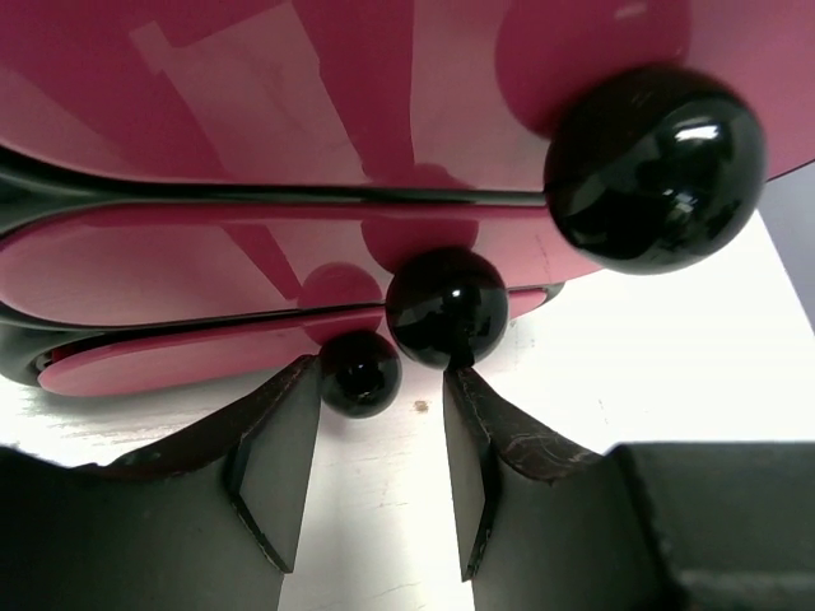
L/R offset to the black round knob at column 655, row 159: right 4 cm
